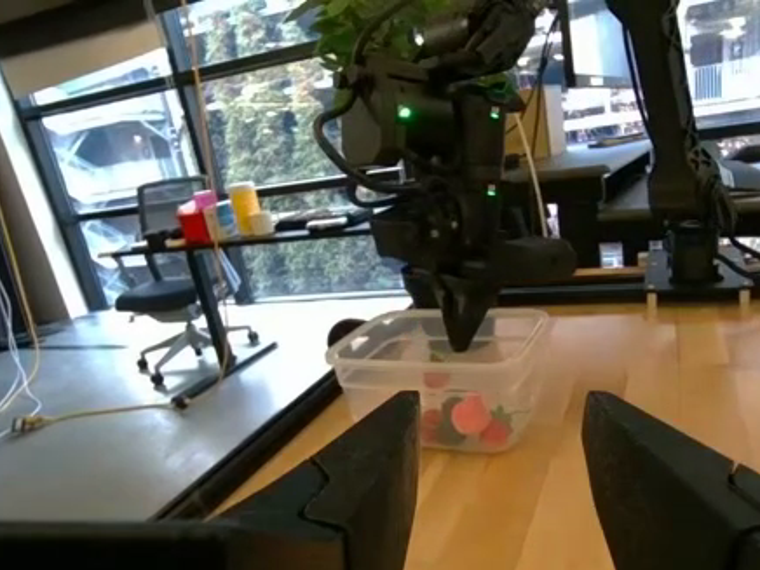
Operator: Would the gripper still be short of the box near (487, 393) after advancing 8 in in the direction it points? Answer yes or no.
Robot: Yes
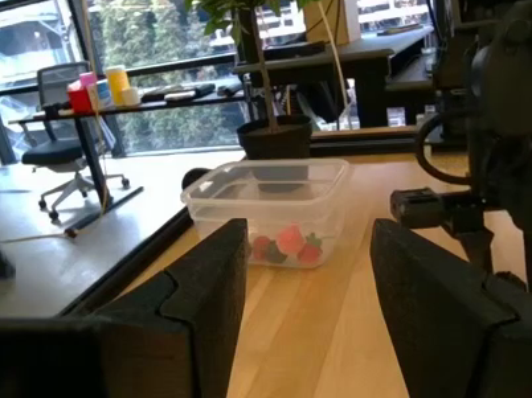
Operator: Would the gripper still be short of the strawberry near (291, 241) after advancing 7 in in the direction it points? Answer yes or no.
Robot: Yes
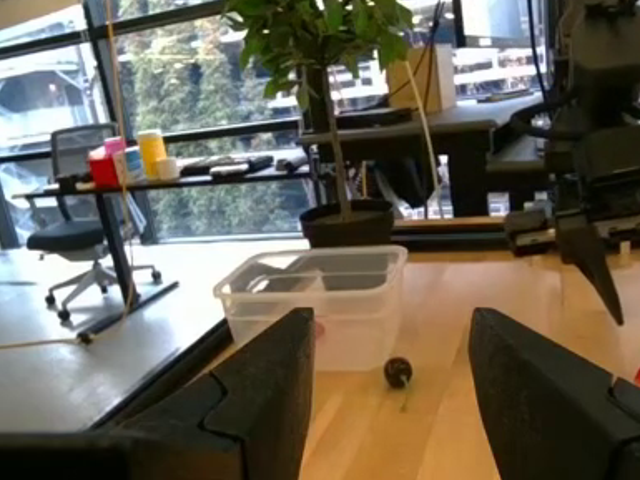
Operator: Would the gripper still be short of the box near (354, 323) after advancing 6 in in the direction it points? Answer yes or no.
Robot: Yes
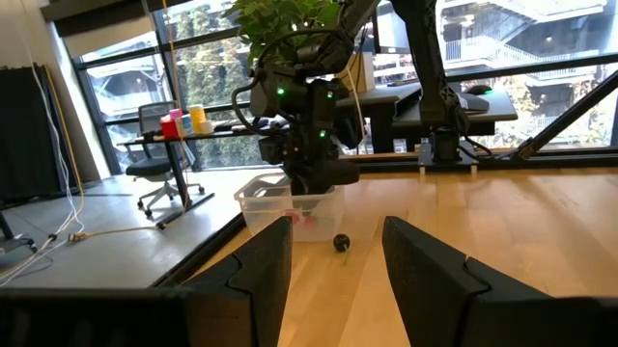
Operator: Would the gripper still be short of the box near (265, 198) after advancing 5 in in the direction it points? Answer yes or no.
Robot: Yes
